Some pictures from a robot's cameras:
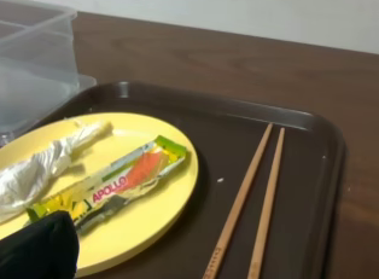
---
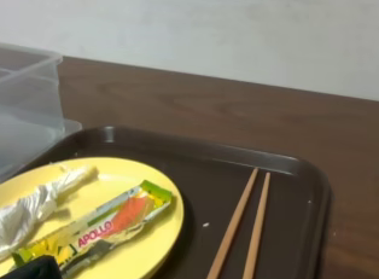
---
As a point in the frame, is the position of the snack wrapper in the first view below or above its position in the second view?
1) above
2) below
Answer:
1
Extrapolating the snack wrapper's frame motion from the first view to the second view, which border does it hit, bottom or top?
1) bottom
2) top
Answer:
1
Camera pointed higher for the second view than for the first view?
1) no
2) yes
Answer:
2
